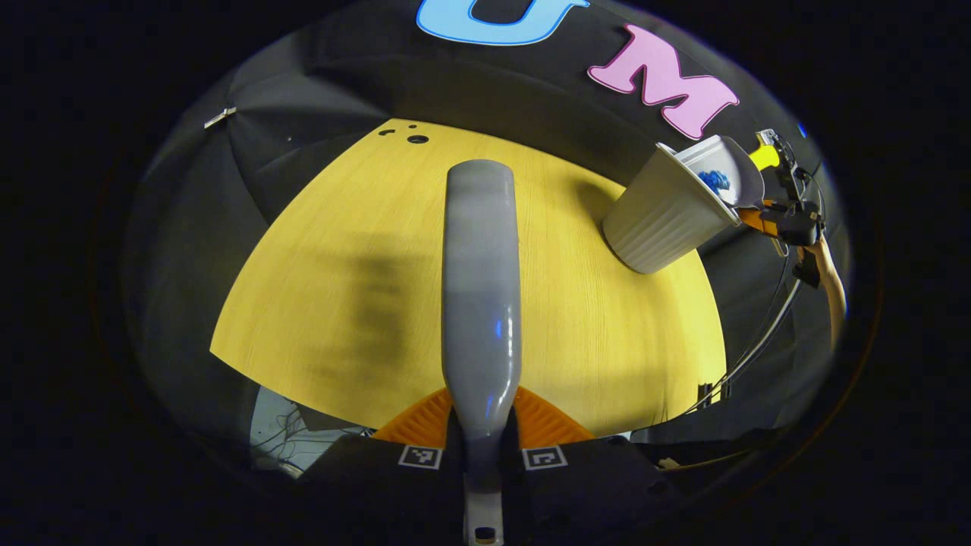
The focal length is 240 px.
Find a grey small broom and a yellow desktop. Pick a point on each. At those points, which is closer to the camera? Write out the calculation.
Grey small broom: at (481, 288), depth: about 10.7 cm
Yellow desktop: at (341, 304), depth: about 26.7 cm
Comparison: 10.7 < 26.7
Closer: grey small broom
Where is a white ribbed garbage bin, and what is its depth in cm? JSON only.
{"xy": [660, 216], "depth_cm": 32.3}
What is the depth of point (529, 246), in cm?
38.0
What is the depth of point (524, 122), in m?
0.476
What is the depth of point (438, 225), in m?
0.362
